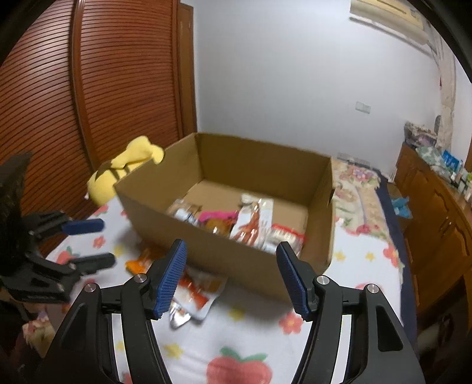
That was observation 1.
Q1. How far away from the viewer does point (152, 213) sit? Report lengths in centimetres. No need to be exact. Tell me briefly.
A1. About 21 centimeters from the camera.

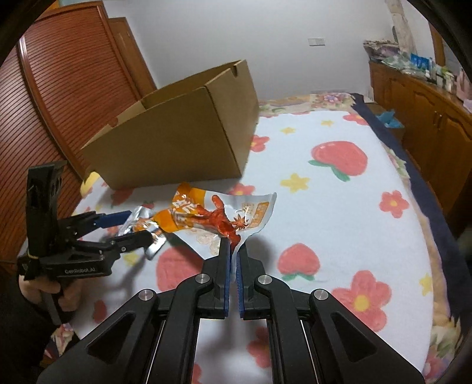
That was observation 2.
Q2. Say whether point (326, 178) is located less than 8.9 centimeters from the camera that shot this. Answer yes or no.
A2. No.

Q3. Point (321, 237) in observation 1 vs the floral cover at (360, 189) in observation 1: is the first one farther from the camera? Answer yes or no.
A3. No.

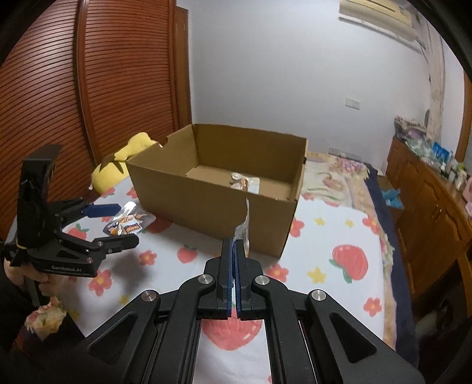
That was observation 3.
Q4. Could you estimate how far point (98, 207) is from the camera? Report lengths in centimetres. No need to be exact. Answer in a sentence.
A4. The camera is 21 centimeters from point (98, 207).

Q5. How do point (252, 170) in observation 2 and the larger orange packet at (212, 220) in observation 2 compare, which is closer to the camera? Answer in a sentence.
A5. The larger orange packet at (212, 220) in observation 2 is the nearer one.

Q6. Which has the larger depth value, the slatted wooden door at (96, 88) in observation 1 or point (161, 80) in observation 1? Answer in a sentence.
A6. Point (161, 80) in observation 1 is farther.

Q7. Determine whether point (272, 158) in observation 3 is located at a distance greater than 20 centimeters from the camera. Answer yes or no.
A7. Yes.

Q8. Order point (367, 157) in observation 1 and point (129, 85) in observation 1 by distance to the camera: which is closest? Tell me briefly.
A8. Point (129, 85) in observation 1, by the look of it.

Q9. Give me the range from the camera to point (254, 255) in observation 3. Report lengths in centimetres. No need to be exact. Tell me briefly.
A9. About 28 centimeters.

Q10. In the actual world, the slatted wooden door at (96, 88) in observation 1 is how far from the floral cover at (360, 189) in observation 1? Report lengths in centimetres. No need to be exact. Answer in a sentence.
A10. My estimate is 155 centimeters.

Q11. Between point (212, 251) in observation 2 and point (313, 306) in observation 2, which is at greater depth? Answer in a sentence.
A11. Point (212, 251) in observation 2 lies farther out.

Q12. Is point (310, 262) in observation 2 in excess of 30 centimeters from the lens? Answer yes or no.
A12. No.

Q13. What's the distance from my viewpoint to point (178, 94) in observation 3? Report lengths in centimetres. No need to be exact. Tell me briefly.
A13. Around 116 centimeters.

